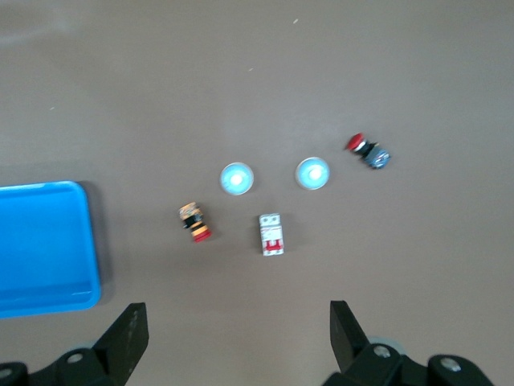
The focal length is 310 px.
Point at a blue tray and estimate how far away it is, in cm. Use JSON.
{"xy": [49, 269], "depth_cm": 64.4}
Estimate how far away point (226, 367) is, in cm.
67.0
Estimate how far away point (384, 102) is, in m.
0.62
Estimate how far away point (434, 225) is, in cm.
64.0
